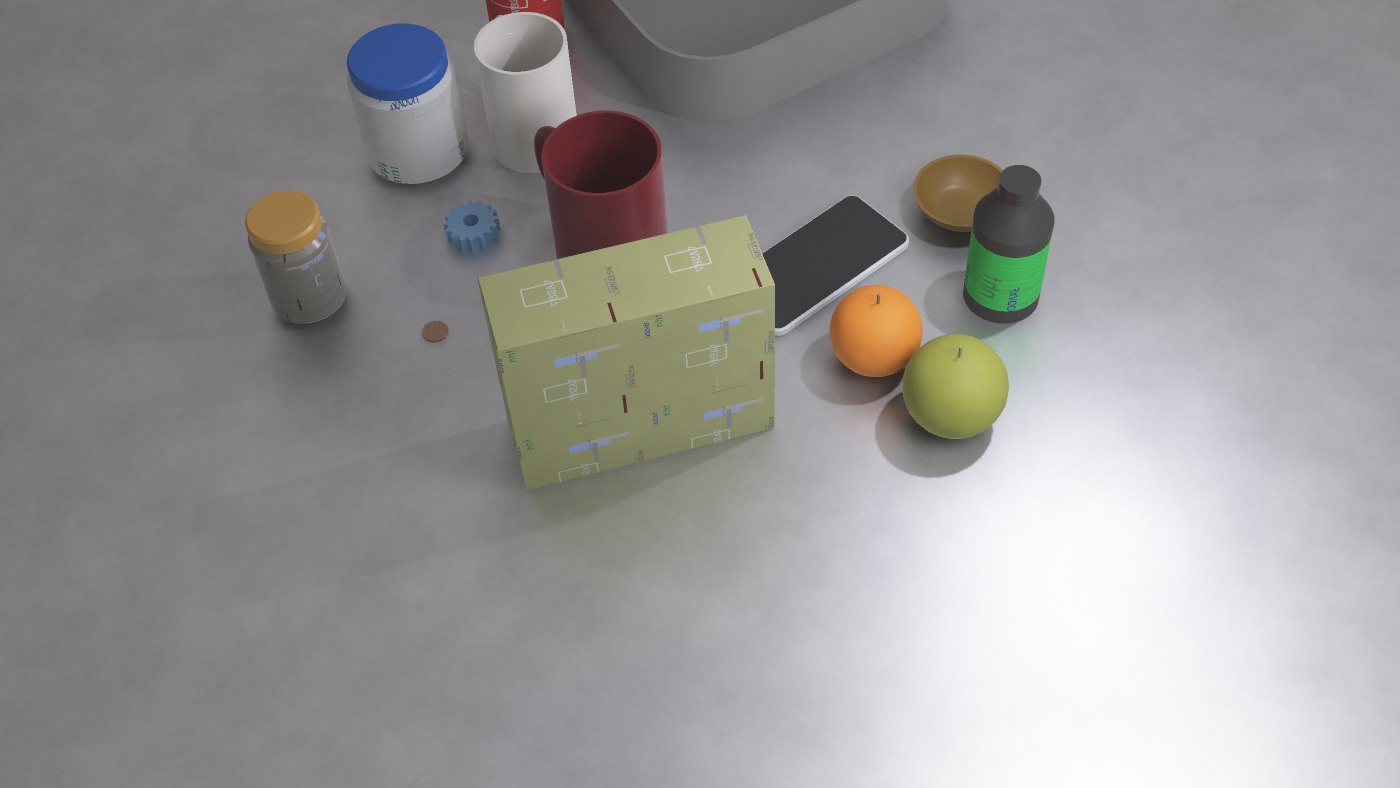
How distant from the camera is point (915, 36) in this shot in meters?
1.484

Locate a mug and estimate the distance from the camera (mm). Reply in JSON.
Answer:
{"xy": [524, 91], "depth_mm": 1329}

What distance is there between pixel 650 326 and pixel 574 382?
0.068 m

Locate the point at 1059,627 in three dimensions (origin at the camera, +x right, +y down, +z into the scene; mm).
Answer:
(243, 158, 1127)

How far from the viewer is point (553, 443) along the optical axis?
46.18 inches

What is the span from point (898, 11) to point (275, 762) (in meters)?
0.812

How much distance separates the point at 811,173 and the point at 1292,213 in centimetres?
39.0

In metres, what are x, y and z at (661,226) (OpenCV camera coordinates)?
(-0.030, -0.131, 1.299)

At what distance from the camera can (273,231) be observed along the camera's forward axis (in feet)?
4.064

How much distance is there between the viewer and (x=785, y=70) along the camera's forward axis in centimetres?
142.1

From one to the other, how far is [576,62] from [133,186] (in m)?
0.395

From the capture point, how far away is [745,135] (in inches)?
55.95

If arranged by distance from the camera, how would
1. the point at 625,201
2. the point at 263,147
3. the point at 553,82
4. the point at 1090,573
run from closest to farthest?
the point at 1090,573 → the point at 625,201 → the point at 553,82 → the point at 263,147

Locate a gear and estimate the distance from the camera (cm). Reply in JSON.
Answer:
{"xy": [472, 226], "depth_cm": 134.8}

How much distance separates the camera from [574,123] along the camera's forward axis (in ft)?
4.210

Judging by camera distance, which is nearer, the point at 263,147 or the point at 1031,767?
the point at 1031,767

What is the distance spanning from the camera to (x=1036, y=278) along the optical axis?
1.256 meters

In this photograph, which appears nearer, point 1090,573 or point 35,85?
point 1090,573

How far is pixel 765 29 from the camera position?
4.912ft
